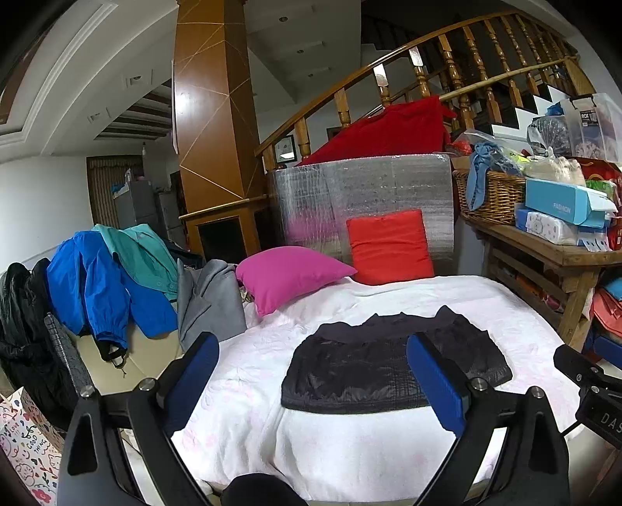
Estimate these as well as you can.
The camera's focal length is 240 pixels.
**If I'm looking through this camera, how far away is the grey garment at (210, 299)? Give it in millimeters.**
882 mm.

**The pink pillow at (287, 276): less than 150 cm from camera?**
Yes.

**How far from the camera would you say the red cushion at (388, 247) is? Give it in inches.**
44.3 in.

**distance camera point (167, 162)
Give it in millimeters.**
4372 mm.

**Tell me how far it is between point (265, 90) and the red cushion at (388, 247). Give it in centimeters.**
371.7 cm.

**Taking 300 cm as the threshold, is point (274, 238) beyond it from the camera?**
No.

